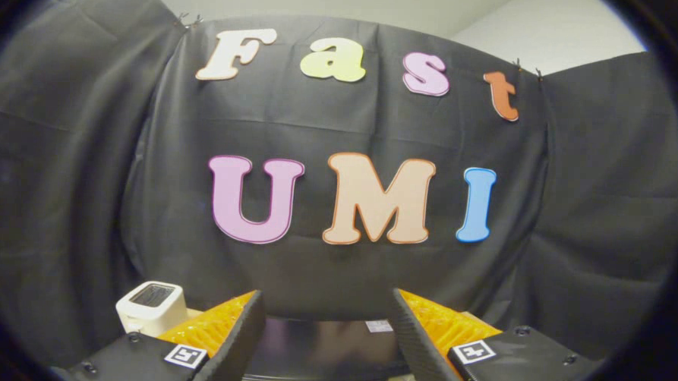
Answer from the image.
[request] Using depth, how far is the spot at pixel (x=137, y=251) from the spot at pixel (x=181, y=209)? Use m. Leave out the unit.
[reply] 0.278
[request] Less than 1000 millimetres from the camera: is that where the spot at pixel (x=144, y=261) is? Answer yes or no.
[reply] Yes
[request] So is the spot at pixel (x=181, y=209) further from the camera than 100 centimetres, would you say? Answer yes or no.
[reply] No
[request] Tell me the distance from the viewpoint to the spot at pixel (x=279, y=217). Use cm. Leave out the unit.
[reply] 72.2
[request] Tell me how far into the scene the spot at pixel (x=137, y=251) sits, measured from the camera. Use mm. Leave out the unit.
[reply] 639
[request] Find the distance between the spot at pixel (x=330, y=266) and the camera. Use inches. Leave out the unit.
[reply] 29.2
